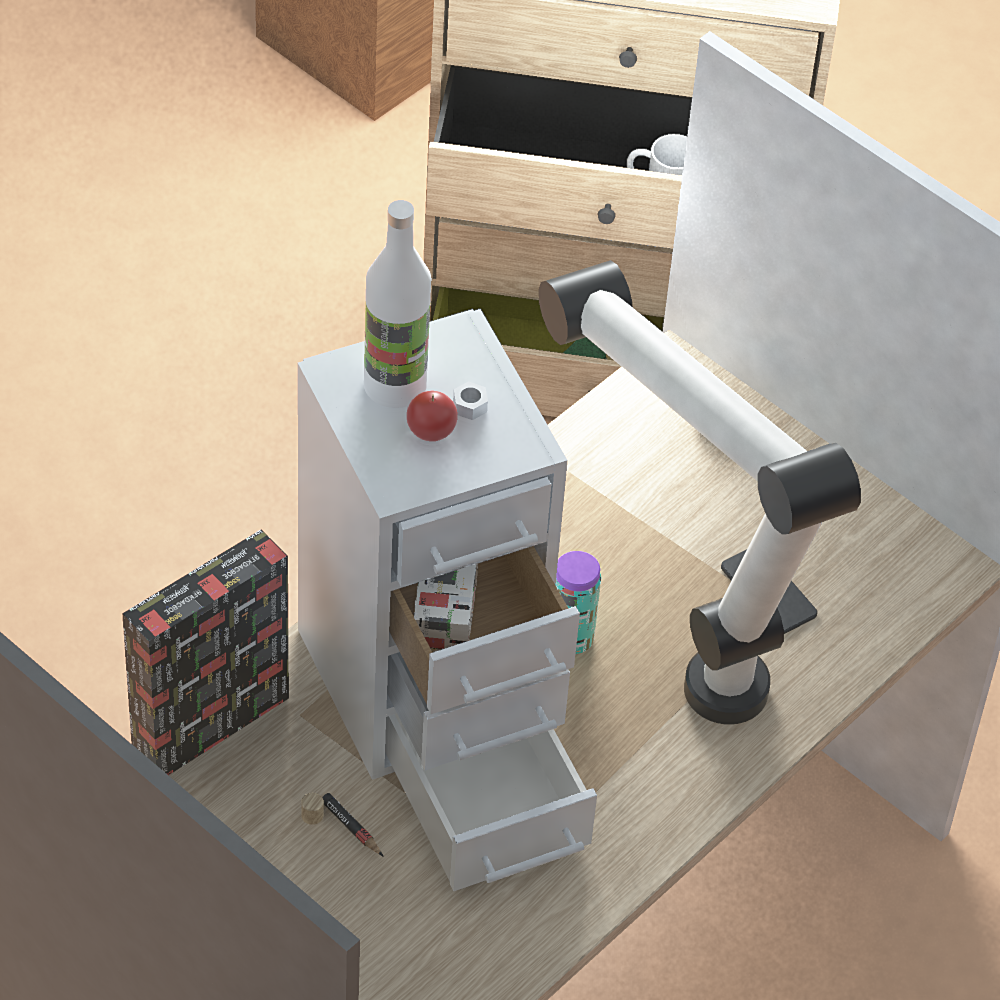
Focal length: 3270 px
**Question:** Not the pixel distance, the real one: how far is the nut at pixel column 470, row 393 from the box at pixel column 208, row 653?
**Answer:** Approximately 1.6ft

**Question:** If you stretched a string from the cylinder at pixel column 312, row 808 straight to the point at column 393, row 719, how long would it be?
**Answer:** Approximately 0.5ft

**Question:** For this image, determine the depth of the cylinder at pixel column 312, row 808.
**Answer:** Approximately 13.6ft

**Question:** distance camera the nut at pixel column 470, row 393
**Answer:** Approximately 12.9ft

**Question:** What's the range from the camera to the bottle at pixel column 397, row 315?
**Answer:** Approximately 12.5ft

